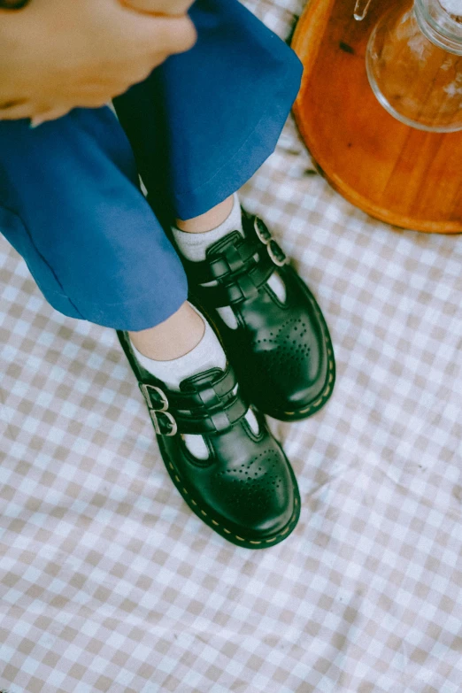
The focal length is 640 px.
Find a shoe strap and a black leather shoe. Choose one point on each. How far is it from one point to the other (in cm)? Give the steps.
Shoe strap: pixel (196, 404), depth ≈ 53.1 cm
Black leather shoe: pixel (234, 458), depth ≈ 57.4 cm
Difference in the image plane ≈ 6.1 cm
Depth difference = 57.4 - 53.1 = 4.3 cm
Straight-line distance = √(difference in the image plane² + depth difference²) = √(6.1² + 4.3²) = 7.5 cm
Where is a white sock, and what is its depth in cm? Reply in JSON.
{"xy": [188, 369], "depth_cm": 51.8}
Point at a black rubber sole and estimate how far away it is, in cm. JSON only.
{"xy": [219, 525], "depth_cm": 60.8}
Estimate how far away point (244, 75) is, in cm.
41.1
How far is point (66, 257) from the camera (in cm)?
39.8
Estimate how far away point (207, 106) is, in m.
0.410
